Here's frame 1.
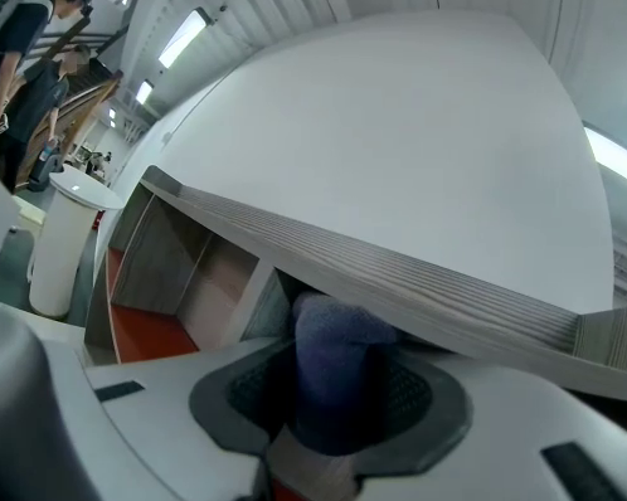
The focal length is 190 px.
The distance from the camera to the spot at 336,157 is 0.299 m.
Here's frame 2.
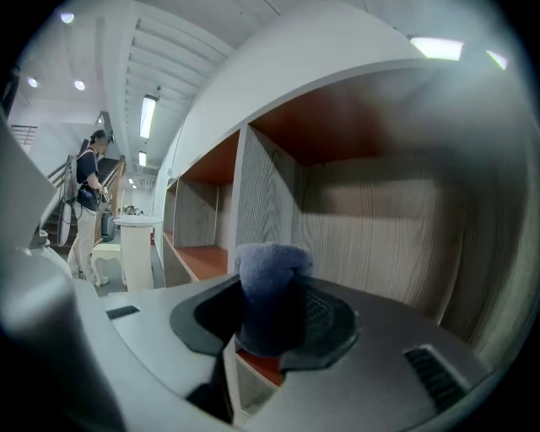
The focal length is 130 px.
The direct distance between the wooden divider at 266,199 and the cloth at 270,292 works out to 0.096 m.
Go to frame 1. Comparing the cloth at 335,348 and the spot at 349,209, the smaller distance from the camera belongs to the cloth at 335,348.
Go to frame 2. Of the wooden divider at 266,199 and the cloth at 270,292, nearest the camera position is the cloth.
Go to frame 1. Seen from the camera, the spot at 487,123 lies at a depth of 0.192 m.
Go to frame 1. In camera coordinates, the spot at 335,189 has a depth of 0.276 m.
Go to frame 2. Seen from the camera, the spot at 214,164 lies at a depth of 0.237 m.
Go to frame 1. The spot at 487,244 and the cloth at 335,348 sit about 0.205 m from each other.
